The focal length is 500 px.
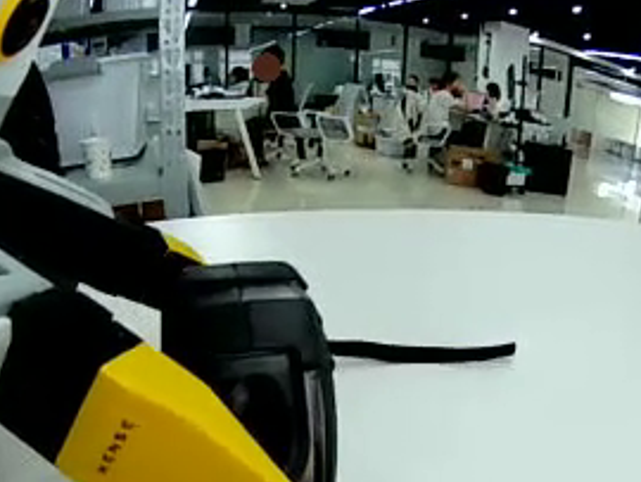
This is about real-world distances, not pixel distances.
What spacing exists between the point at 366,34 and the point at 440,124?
1757mm

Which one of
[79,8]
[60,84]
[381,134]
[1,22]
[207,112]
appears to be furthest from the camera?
[381,134]

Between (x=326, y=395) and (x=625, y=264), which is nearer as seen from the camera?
(x=326, y=395)

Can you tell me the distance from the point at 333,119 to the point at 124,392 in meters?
4.72

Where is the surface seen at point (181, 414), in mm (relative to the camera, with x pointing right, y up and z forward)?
(-24, -30, 81)

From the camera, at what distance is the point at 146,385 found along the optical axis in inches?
3.18

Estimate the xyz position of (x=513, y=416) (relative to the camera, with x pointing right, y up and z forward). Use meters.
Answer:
(0.093, -0.079, 0.215)

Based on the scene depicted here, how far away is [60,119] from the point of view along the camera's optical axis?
102.9 centimetres

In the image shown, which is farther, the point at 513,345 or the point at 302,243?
the point at 302,243

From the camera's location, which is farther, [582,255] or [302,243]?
[582,255]

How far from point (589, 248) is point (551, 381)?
12.65 inches

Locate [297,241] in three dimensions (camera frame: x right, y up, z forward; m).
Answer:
(-0.020, 0.000, 0.441)

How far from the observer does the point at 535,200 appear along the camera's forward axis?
169.73 inches

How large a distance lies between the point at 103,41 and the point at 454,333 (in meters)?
2.37

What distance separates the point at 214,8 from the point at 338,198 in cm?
343.3

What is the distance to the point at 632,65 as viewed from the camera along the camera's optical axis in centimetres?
543.6

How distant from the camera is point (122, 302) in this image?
0.32m

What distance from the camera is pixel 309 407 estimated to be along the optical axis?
0.11 meters

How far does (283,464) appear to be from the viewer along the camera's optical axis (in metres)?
0.11

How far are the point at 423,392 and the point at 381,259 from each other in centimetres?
18.6

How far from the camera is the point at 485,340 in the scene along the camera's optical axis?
0.28m

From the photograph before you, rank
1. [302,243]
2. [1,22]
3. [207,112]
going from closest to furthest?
[1,22], [302,243], [207,112]

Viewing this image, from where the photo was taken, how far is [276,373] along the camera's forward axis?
0.11m
